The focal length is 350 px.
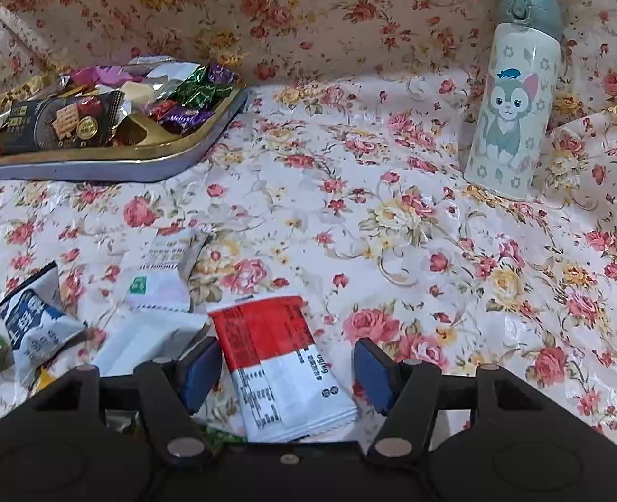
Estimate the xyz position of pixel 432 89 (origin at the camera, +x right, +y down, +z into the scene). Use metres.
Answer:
(0.129, -0.166, 0.324)

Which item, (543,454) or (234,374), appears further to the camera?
(234,374)

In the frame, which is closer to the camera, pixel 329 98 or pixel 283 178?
pixel 283 178

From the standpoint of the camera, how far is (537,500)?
3.6 cm

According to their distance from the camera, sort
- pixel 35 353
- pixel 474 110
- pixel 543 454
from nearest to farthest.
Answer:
pixel 543 454
pixel 35 353
pixel 474 110

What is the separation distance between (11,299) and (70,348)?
0.045 m

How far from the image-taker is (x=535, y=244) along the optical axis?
9.05 inches

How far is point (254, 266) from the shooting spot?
204mm

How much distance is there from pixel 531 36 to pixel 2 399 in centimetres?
43.9

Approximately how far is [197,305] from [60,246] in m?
0.122

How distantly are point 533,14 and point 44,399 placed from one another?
0.364 m

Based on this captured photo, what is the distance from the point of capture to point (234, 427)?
0.455 ft

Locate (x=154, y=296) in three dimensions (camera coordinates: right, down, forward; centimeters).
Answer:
(-7.9, 2.3, 16.9)

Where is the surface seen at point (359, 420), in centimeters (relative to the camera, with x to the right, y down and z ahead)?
(2.4, 7.5, 14.4)

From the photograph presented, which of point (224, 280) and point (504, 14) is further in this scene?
point (504, 14)

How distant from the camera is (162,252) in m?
0.187

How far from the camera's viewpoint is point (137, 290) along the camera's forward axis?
0.171 meters

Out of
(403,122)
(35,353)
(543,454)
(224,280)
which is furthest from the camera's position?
(403,122)

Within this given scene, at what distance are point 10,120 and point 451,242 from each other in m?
0.403

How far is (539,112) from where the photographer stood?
0.768ft

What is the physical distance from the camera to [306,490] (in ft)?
0.152

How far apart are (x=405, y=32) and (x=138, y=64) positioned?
0.281m

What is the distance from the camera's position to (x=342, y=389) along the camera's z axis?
0.152m
